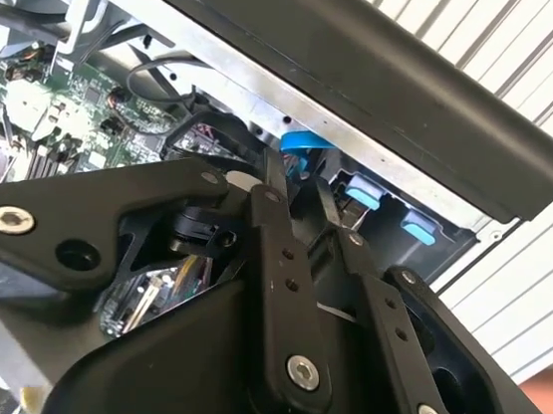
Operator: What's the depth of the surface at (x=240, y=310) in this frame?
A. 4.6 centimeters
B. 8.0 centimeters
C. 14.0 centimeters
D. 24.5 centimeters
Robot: B.
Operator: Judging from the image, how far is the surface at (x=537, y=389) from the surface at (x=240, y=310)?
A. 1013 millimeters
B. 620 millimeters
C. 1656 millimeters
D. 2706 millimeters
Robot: B.
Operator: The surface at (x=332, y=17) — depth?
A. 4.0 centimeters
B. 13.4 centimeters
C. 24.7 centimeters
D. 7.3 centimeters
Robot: B.
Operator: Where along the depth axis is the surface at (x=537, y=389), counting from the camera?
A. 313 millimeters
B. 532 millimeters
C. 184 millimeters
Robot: B.
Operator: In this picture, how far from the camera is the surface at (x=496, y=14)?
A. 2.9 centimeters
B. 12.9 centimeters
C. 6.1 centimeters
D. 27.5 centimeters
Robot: D.
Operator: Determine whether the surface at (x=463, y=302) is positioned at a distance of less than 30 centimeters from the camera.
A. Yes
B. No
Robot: B.
